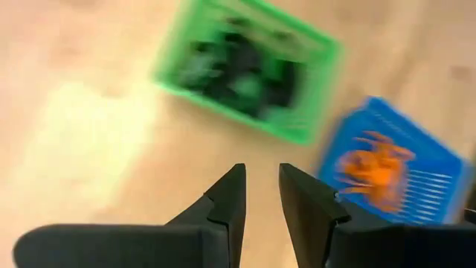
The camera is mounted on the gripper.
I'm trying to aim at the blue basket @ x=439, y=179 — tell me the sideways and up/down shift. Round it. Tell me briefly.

23cm right and 9cm down, then it's aligned.

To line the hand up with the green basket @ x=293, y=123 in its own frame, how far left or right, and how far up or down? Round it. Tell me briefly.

Move 5cm right and 2cm down.

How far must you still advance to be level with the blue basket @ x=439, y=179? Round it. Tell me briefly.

15cm along the approach axis.

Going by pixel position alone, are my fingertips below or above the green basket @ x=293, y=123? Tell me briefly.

In the 2D image, the fingertips are below the green basket @ x=293, y=123.

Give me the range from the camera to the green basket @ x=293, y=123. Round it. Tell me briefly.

27cm.

